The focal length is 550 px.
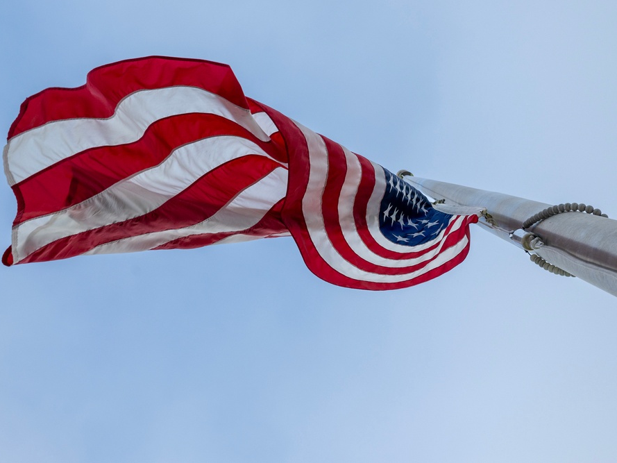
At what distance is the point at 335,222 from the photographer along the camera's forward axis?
29.6ft

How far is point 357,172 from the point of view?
9070mm

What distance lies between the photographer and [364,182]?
9.14 m

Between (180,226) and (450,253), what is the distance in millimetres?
4811

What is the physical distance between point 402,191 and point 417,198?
45 centimetres

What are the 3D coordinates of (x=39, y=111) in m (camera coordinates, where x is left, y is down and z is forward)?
(3.83, -1.71, 7.86)

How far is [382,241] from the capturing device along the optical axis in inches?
371

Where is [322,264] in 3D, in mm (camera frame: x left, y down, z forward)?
(-225, 527, 8889)

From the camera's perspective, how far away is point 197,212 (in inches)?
346

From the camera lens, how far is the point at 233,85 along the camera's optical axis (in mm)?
8083

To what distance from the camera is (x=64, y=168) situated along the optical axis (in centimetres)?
791

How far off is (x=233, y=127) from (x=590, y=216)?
5050mm

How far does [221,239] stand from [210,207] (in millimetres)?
648

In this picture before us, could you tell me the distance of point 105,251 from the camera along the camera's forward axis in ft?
27.4

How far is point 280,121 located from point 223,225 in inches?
79.6

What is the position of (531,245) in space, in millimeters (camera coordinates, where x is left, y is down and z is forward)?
(-2686, 167, 6581)

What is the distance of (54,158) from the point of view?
7852mm

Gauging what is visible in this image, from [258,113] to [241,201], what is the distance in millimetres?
1471
